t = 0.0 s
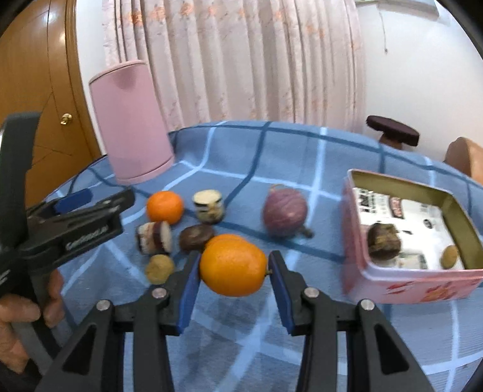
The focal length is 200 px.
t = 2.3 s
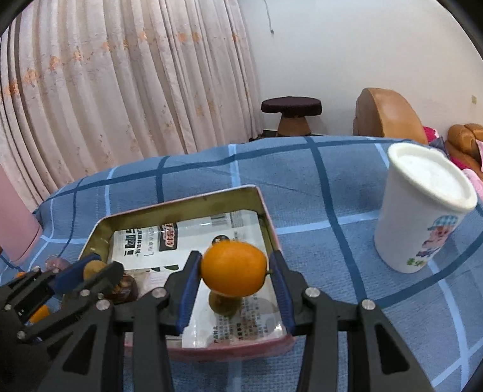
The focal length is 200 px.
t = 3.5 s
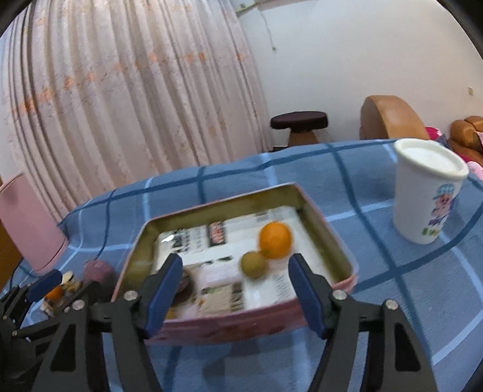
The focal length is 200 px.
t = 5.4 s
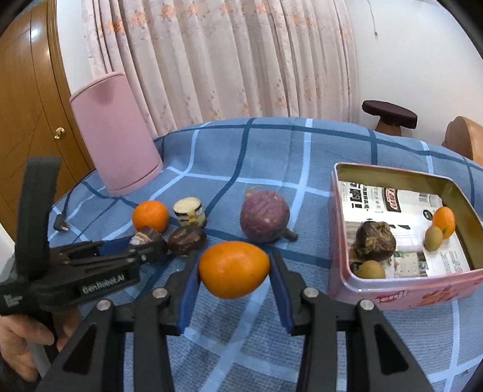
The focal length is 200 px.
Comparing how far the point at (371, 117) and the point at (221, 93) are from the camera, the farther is the point at (371, 117).
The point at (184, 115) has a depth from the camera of 956 millimeters.
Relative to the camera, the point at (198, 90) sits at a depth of 951 millimeters.
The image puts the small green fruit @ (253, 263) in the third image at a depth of 168 millimeters.
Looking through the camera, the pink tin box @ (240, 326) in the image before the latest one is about 109 millimeters away.
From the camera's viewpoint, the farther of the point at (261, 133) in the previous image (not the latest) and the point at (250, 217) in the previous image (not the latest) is the point at (261, 133) in the previous image (not the latest).
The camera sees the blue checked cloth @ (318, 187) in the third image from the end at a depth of 214 millimeters.
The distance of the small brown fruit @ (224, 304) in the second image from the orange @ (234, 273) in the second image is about 62 millimeters.
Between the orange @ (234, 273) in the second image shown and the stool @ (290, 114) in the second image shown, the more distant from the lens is the stool.
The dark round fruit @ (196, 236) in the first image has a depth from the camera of 174 millimeters.
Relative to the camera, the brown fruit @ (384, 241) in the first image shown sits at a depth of 142 millimeters.
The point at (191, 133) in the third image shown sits 1388 millimeters from the camera.
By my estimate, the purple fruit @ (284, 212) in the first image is 172 millimeters from the camera.
